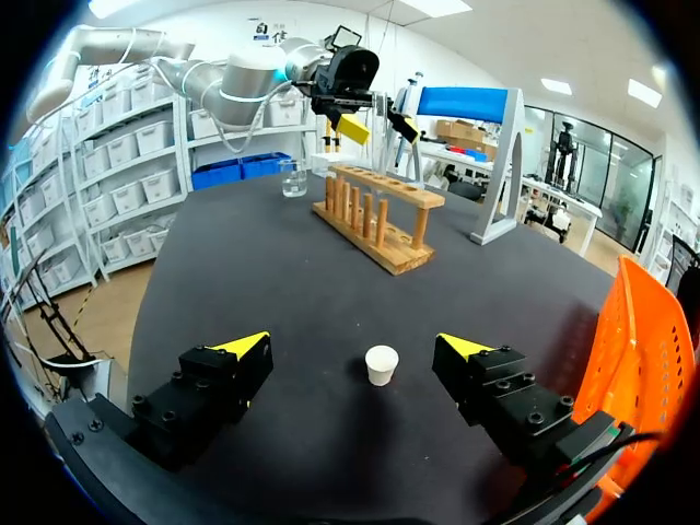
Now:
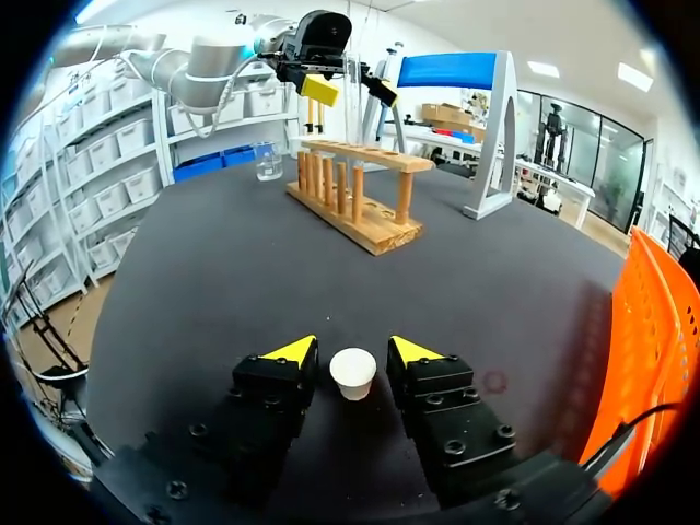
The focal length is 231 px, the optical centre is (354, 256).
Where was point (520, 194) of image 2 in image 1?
[529, 212]
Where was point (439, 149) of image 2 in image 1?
[452, 166]
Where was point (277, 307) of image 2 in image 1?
[314, 315]
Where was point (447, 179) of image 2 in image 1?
[458, 204]
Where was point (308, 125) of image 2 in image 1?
[326, 138]
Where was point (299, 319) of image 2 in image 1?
[331, 325]
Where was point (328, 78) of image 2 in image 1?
[356, 110]
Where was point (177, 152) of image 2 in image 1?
[195, 156]
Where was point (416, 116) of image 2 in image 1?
[430, 132]
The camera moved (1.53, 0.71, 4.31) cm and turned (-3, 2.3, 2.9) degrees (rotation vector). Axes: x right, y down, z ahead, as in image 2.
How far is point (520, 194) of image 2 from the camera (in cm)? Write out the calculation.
Match in image 1: (529, 212)
Lens distortion: too large to triangulate
Depth by eye ≈ 248.9 cm
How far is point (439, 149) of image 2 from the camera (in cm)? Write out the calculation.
Match in image 1: (452, 166)
Lens distortion: too large to triangulate
Depth by eye ≈ 312.1 cm
